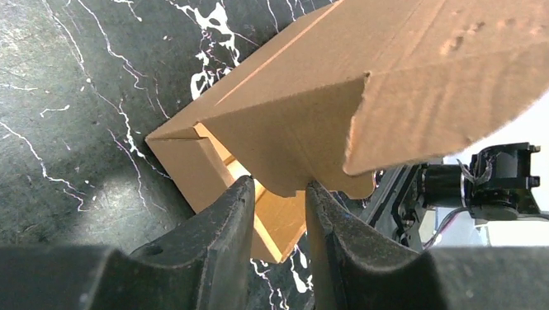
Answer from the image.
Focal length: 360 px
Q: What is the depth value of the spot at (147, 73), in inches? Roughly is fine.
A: 8 in.
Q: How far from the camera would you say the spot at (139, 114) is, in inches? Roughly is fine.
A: 8 in.
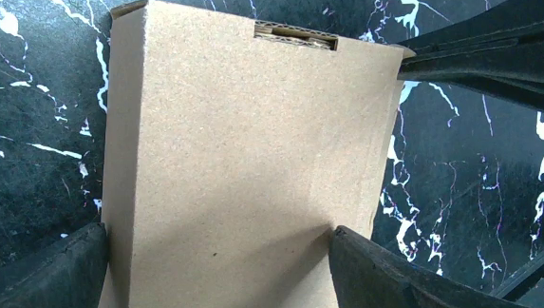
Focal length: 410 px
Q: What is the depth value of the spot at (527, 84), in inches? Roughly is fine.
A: 6 in.
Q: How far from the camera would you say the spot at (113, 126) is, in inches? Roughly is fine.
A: 5 in.
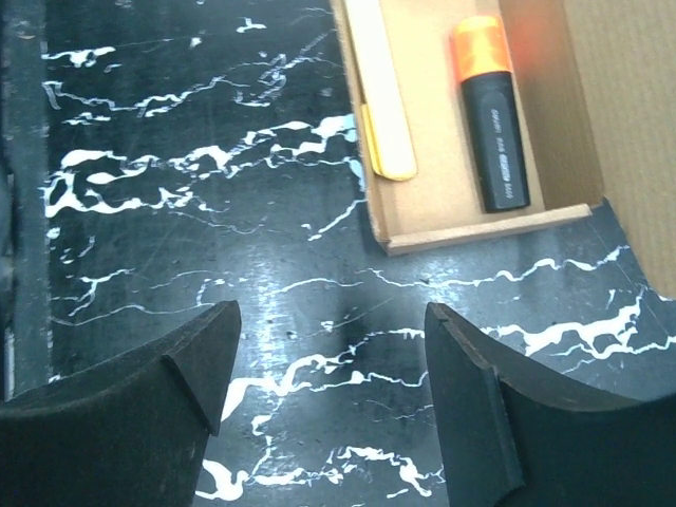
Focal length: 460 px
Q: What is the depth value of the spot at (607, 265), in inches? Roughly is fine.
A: 9 in.
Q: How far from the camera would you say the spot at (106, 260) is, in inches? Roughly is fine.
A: 11 in.
